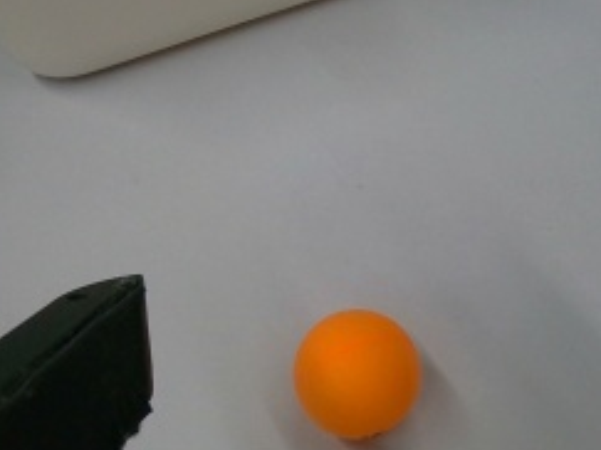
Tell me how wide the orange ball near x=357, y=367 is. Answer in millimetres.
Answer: 38 millimetres.
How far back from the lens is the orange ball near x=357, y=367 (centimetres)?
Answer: 15.4 centimetres.
